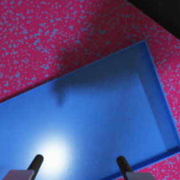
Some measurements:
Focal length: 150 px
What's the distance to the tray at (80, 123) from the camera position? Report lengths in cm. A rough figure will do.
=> 23 centimeters.
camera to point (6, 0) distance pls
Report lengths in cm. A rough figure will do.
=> 22 centimeters.
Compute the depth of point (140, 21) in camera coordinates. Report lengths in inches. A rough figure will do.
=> 9 inches.
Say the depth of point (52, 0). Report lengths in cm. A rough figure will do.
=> 23 centimeters.
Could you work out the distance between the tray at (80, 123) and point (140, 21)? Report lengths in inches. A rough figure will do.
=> 7 inches.
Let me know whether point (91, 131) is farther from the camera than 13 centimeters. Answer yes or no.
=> Yes.
